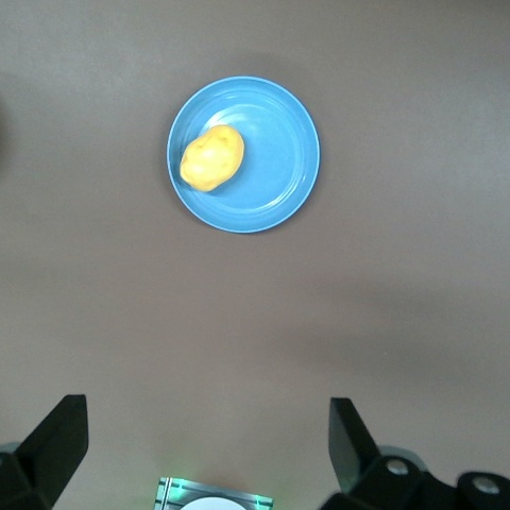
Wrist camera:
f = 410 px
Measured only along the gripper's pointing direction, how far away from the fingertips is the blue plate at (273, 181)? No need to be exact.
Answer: 41 centimeters more.
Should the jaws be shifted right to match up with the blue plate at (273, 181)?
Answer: Yes.
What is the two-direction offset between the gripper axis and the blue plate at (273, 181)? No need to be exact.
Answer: It's 6 centimeters to the right and 12 centimeters up.
